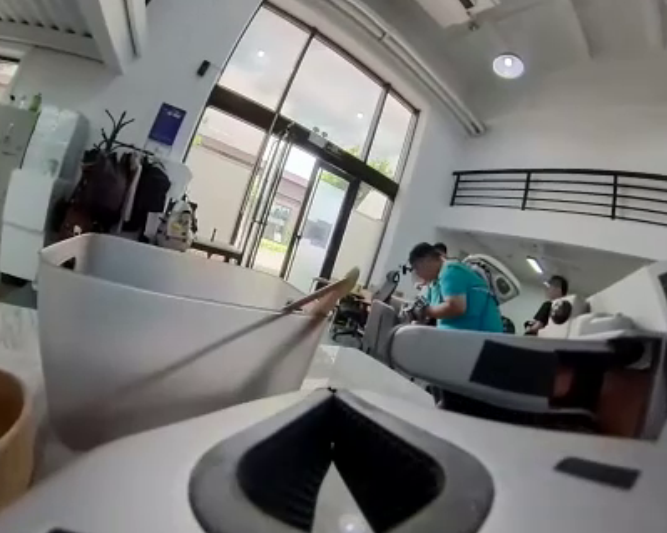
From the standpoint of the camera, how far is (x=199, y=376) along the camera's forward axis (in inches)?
9.85

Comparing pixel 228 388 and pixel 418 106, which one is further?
pixel 418 106

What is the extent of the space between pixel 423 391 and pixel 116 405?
0.778m

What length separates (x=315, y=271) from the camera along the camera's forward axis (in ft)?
13.893

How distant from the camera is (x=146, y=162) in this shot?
7.205ft

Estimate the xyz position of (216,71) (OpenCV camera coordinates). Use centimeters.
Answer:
(-144.4, -244.4, 249.1)

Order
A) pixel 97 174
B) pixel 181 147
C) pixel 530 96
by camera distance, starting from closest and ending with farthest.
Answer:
pixel 97 174 → pixel 181 147 → pixel 530 96

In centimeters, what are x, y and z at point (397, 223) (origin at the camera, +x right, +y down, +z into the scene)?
(119.3, -81.6, 462.8)

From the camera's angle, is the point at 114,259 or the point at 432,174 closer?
the point at 114,259

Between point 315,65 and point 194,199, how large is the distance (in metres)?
2.880

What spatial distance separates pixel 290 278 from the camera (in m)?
3.997

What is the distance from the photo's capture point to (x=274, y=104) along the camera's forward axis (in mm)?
3261

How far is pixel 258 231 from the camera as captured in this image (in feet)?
9.731

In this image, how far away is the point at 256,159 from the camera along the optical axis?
331.8 cm

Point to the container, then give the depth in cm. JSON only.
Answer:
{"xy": [173, 340], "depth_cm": 22.7}

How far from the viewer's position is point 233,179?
322.6cm

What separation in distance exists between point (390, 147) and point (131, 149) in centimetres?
425.7

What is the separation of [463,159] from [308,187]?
3.842 meters
